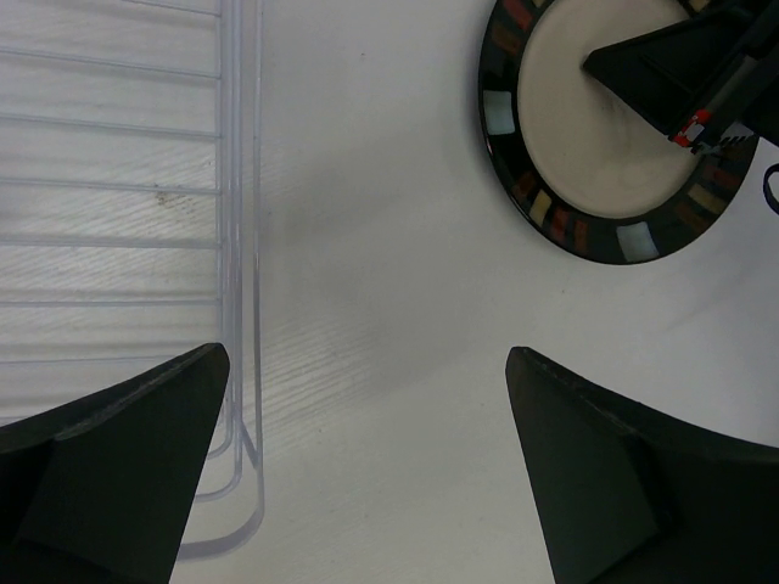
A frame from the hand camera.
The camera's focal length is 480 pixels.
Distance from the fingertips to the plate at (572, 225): twenty-three centimetres.
